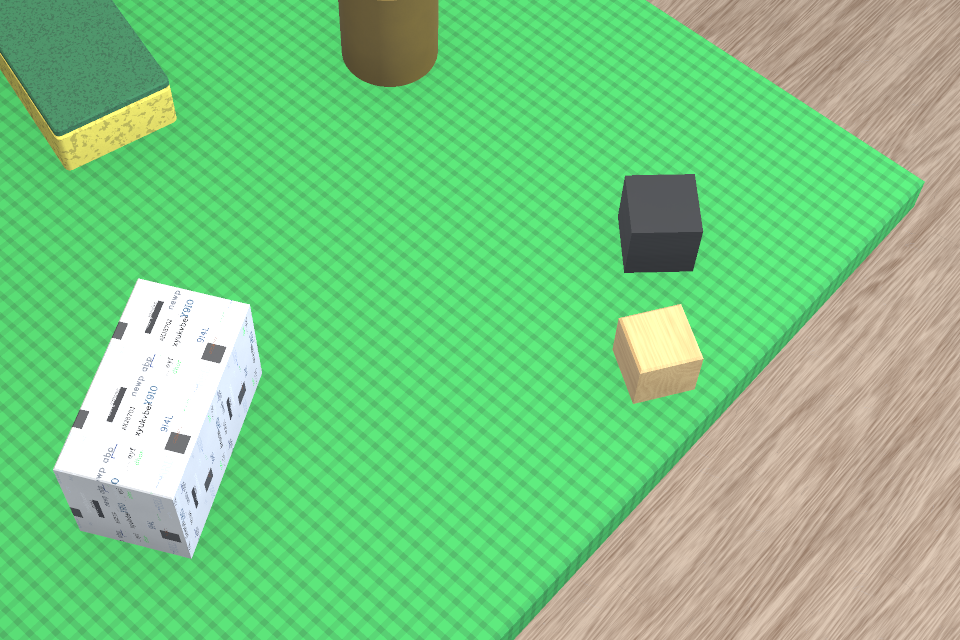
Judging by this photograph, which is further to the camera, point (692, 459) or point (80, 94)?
point (692, 459)

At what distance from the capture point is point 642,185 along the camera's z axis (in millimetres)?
905

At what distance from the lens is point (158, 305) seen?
2.675 feet

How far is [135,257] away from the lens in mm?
918

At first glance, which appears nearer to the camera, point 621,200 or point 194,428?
point 194,428

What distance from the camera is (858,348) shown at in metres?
1.792

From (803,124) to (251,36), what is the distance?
0.353 m

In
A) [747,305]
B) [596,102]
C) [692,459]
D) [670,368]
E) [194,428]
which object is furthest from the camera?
[692,459]

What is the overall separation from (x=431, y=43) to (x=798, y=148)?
236 mm

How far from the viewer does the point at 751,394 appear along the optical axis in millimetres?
1757

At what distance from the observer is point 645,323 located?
33.92 inches

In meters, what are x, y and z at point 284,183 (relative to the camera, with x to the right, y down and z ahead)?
(-0.117, -0.082, 0.949)

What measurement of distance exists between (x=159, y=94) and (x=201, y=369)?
8.73 inches

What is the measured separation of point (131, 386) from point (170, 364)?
0.073ft

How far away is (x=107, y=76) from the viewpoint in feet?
3.077

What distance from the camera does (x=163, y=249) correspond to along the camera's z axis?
922 mm

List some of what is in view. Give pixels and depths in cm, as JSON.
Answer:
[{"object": "box", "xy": [161, 418], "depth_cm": 78.1}]

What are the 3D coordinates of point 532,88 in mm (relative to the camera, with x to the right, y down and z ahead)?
(33, -146, 994)
